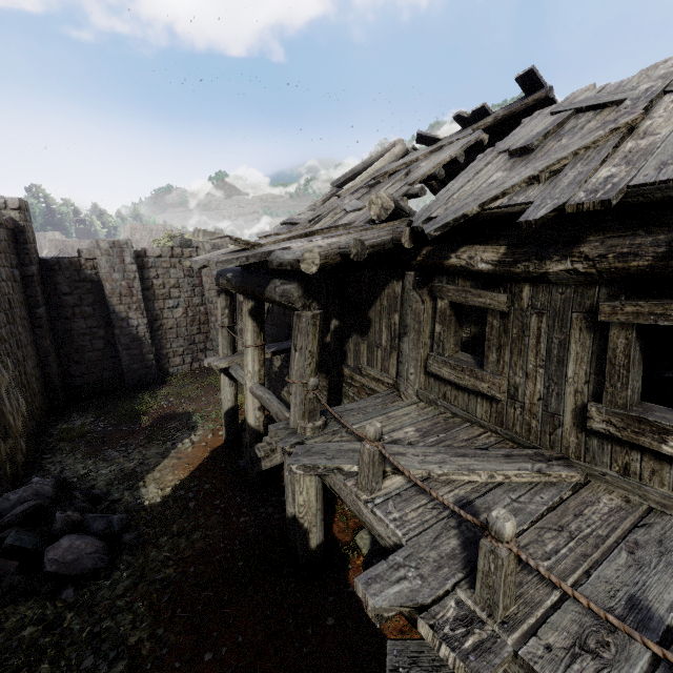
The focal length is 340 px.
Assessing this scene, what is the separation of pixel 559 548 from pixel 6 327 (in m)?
13.4

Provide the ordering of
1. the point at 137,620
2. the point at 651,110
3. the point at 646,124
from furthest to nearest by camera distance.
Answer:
the point at 137,620 → the point at 651,110 → the point at 646,124

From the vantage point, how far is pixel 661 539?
3012 mm

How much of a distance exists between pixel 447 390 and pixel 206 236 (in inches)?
175

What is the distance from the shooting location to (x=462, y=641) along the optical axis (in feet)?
7.60

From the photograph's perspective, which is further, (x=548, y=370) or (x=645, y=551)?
(x=548, y=370)

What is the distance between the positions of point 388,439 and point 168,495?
5.81 metres

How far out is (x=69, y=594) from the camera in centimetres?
537

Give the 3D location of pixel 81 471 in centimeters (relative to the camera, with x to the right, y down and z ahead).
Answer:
(-663, 351, 875)

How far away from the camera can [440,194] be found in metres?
5.51

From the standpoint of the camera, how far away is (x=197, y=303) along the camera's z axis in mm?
16875

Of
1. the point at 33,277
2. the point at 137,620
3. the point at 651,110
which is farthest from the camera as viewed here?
the point at 33,277

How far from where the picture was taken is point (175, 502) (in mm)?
7441

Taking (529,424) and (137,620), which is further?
(137,620)

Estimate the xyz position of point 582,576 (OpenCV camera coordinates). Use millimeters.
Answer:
(1988, 1946, 2725)

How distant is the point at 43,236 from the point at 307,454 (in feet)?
227

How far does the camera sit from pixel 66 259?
13.1m

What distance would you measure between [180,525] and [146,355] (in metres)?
10.5

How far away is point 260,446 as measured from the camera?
6.47m

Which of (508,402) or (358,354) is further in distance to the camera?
(358,354)

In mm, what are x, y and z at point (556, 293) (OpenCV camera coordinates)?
(2609, -504, 3984)

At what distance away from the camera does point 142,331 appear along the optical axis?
49.1ft

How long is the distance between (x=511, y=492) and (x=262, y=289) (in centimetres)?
457
